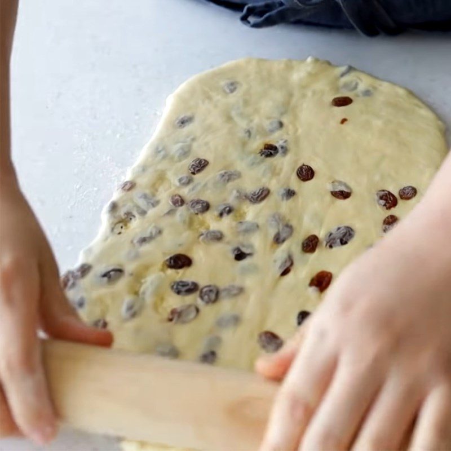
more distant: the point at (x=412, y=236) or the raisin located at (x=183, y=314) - The raisin located at (x=183, y=314).
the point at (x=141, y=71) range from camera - 25 inches.
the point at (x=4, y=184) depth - 17 inches.
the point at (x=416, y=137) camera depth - 22 inches.
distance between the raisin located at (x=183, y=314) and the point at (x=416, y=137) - 6 inches.
